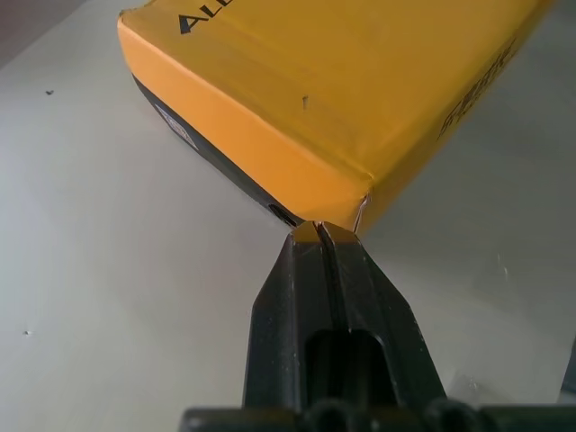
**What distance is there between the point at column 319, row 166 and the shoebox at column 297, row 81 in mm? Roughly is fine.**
32

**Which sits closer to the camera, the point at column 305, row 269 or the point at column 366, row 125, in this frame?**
point at column 305, row 269

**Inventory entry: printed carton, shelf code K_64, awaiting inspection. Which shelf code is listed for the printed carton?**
K_64

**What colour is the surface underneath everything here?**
Pale grey

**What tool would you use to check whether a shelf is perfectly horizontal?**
A spirit level

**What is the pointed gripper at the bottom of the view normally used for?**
It is normally used for grasping and picking up objects.

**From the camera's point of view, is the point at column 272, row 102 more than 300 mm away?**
No

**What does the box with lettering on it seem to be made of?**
It seems to be made of cardboard.

